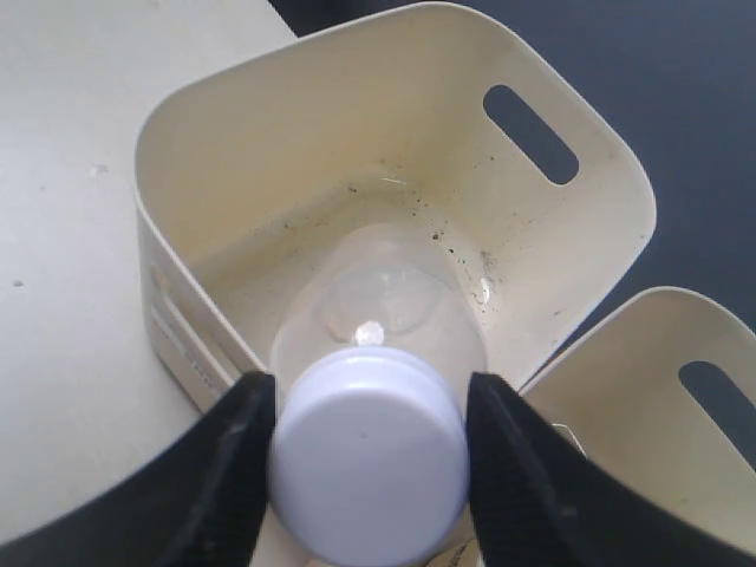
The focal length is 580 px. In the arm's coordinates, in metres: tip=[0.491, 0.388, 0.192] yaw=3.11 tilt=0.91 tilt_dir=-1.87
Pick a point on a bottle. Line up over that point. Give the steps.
Bottle: pixel (369, 469)
Going straight down, the gripper lands at: (373, 413)
Gap right in the picture ~ -0.007 m
Gap up in the picture ~ -0.013 m
Picture right, in the arm's axes = (cos(yaw), sin(yaw)) = (cos(3.11), sin(3.11)) = (-1.000, 0.032)
Picture up, in the arm's axes = (-sin(yaw), cos(yaw)) = (-0.032, -1.000)
Move = gap right * picture right + gap up * picture up = -0.007 * (-1.000, 0.032) + (-0.013) * (-0.032, -1.000) = (0.007, 0.013) m
Goal = tip + move = (0.491, 0.388) + (0.007, 0.013) = (0.498, 0.401) m
Distance to move = sqrt(0.007**2 + 0.013**2) = 0.015 m
Lined up already (within 0.02 m)? 0.015 < 0.02, so yes
